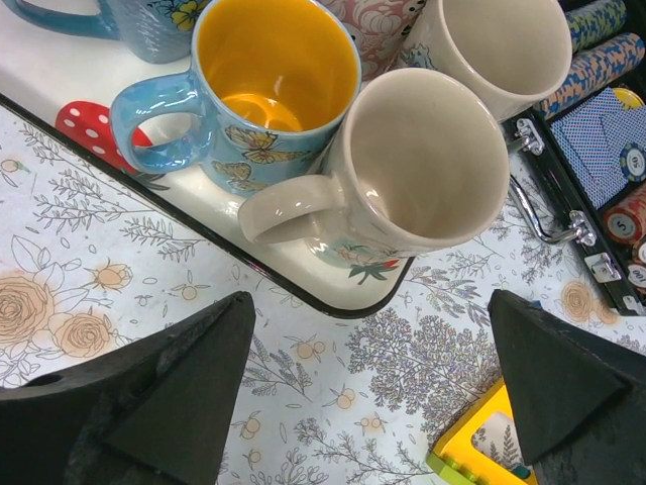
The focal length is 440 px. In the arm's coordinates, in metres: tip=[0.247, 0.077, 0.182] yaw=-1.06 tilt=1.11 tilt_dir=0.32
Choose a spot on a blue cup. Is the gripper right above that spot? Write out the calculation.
Blue cup: pixel (150, 24)
Going straight down, the gripper lands at: (284, 320)
Error right in the image ≈ -0.097 m
Error up in the image ≈ 0.171 m
Image right, in the arm's axes = (cos(yaw), sin(yaw)) = (cos(-1.06), sin(-1.06)) = (0.489, -0.872)
Image up, in the arm's axes = (-sin(yaw), cos(yaw)) = (0.872, 0.489)
Move = error right * image right + error up * image up = -0.097 * (0.489, -0.872) + 0.171 * (0.872, 0.489) = (0.102, 0.168) m
Goal = tip + move = (0.247, 0.077) + (0.102, 0.168) = (0.349, 0.245) m
Length of the move = sqrt(0.102^2 + 0.168^2) = 0.197 m
Lined up (within 0.02 m)? 0.197 >= 0.02, so no
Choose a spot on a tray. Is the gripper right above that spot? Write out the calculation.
Tray: pixel (52, 70)
Going straight down, the gripper lands at: (284, 320)
Error right in the image ≈ -0.159 m
Error up in the image ≈ 0.159 m
Image right, in the arm's axes = (cos(yaw), sin(yaw)) = (cos(-1.06), sin(-1.06)) = (0.489, -0.872)
Image up, in the arm's axes = (-sin(yaw), cos(yaw)) = (0.872, 0.489)
Move = error right * image right + error up * image up = -0.159 * (0.489, -0.872) + 0.159 * (0.872, 0.489) = (0.061, 0.216) m
Goal = tip + move = (0.247, 0.077) + (0.061, 0.216) = (0.308, 0.293) m
Length of the move = sqrt(0.061^2 + 0.216^2) = 0.224 m
Lined up (within 0.02 m)? 0.224 >= 0.02, so no
